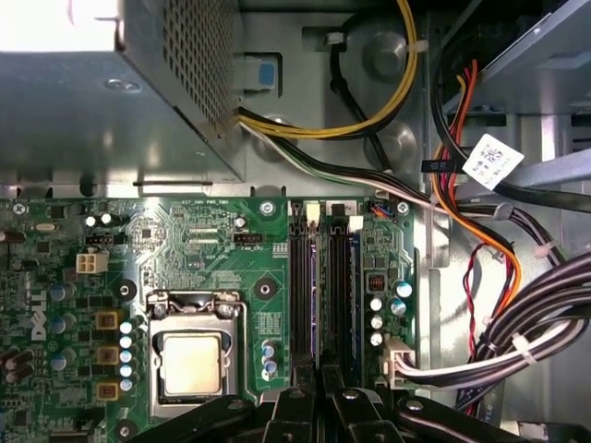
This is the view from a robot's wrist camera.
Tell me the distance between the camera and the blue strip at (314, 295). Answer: around 18.3 centimeters
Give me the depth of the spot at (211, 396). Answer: around 18.9 centimeters
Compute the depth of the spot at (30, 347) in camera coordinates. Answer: around 19.3 centimeters
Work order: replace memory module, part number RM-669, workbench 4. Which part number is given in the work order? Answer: The part number is RM-669.
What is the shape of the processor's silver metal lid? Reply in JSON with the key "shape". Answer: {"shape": "square"}
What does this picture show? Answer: It shows the inside of an open desktop computer, with a green circuit board, a metal box and bundles of coloured cables, and your dark gripper at the bottom edge.
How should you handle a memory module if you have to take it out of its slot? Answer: Release the clips at the ends of the slot first, then hold the module by its edges and pull it straight out.
